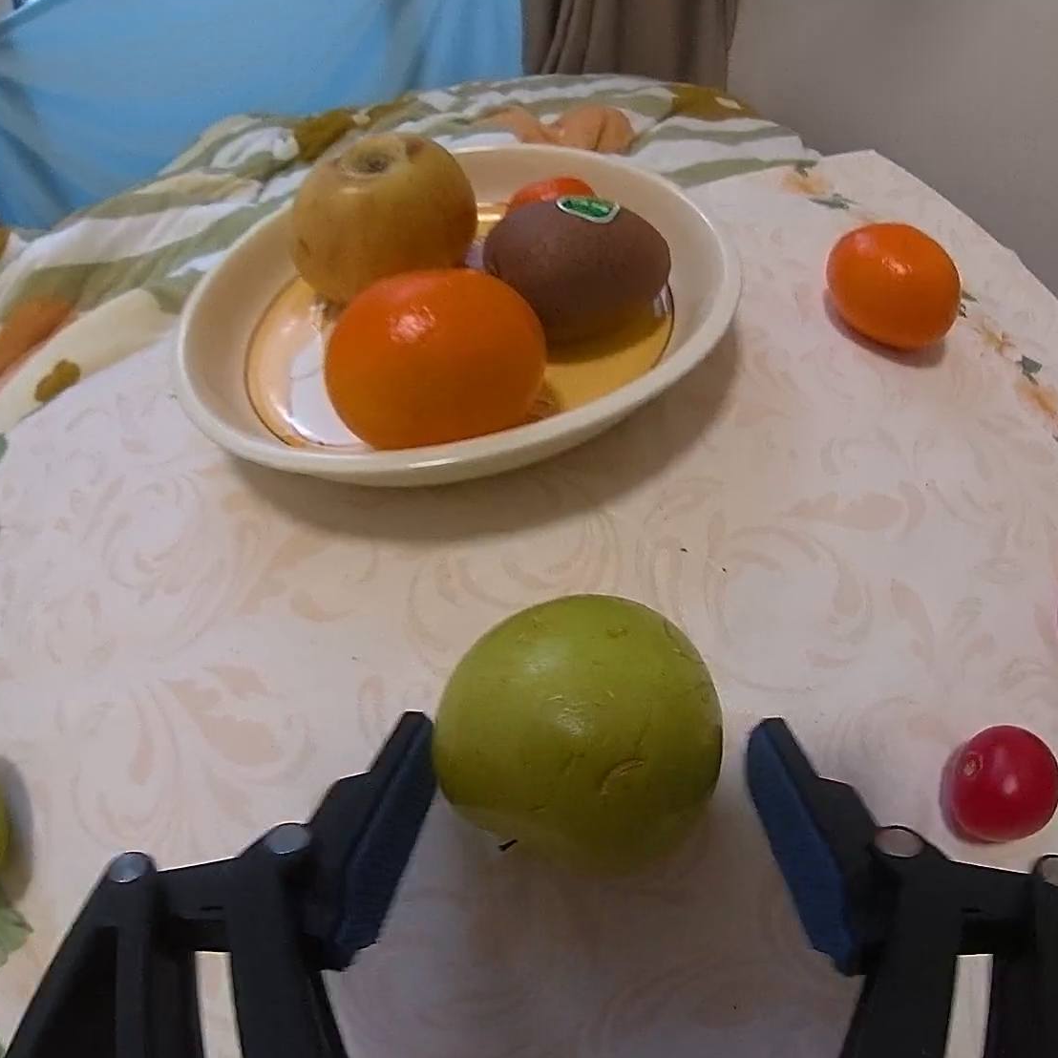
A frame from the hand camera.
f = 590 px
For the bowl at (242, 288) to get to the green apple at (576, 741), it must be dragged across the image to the right.
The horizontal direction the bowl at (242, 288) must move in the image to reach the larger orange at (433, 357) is right.
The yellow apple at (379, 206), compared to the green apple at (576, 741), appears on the left side in the image.
